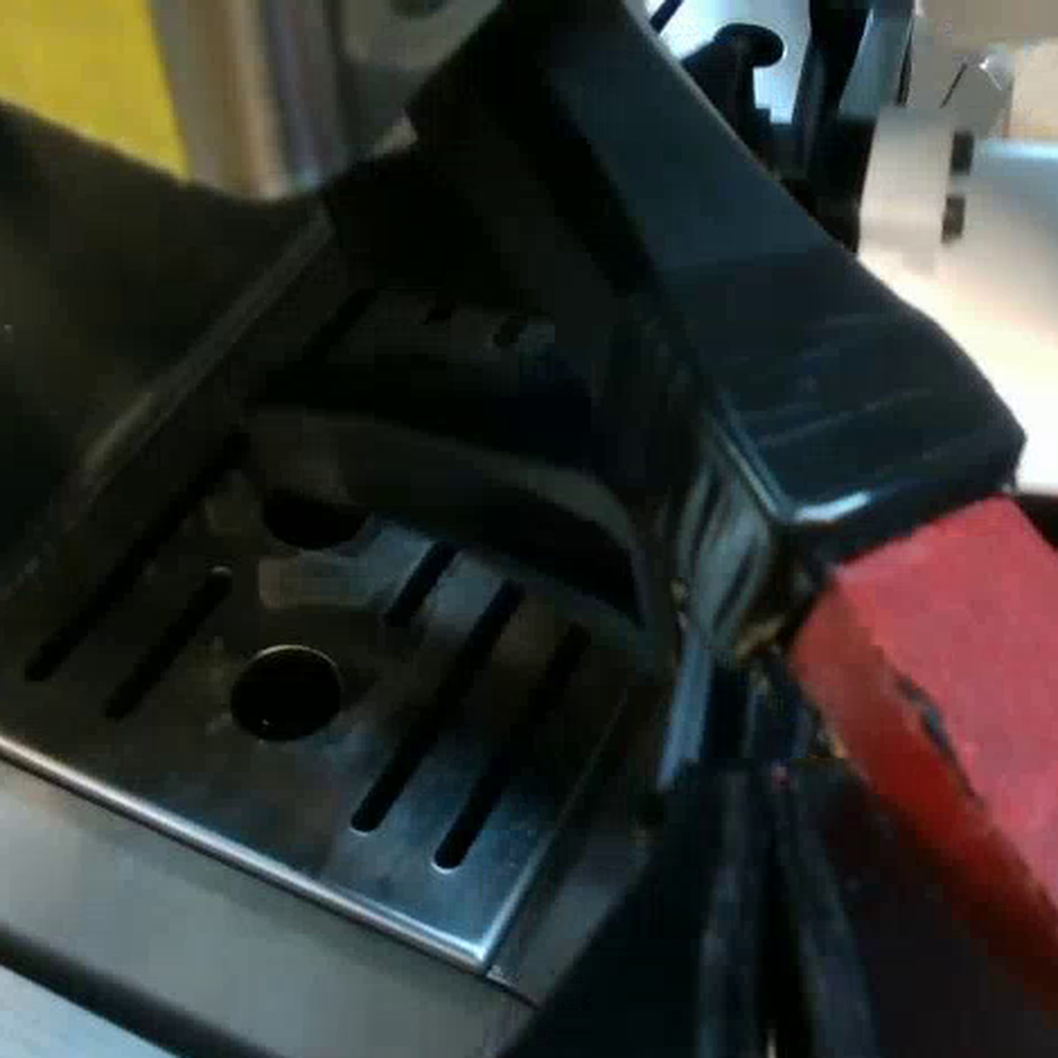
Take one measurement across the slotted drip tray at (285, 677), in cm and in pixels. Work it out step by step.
Physical span ≈ 10.0 cm
Edge pixels: (56, 573), (568, 809)
Span in pixels = sqrt((568 - 56)^2 + (809 - 573)^2) = 564 px
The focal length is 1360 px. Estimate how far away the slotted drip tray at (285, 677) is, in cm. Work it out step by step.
Distance = focal length * physical span / span in pixels = 1360 * 10.0 / 564 = 24.1 cm
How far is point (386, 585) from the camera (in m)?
0.255
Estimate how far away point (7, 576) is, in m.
0.241
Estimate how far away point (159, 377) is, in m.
0.266
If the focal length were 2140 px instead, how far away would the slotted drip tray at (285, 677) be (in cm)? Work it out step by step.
Distance = focal length * physical span / span in pixels = 2140 * 10.0 / 564 = 37.9 cm
